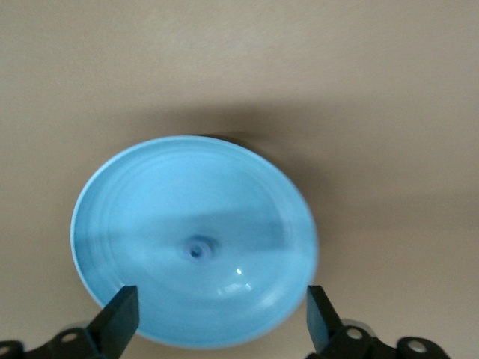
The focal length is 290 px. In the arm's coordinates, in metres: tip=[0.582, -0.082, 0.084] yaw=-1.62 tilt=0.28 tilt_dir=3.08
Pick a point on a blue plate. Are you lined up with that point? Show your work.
Blue plate: at (187, 218)
Where the gripper would land: (229, 221)
Offset right in the image ≈ -0.035 m
Offset up in the image ≈ 0.002 m
Image right, in the arm's axes = (cos(yaw), sin(yaw)) = (cos(-1.62), sin(-1.62)) = (-0.049, -0.999)
Image up, in the arm's axes = (-sin(yaw), cos(yaw)) = (0.999, -0.049)
Move = offset right * image right + offset up * image up = -0.035 * (-0.049, -0.999) + 0.002 * (0.999, -0.049) = (0.004, 0.035) m
Goal = tip + move = (0.582, -0.082) + (0.004, 0.035) = (0.586, -0.047) m
Length of the move = sqrt(0.004^2 + 0.035^2) = 0.035 m
Lined up (within 0.02 m)? 0.035 >= 0.02, so no
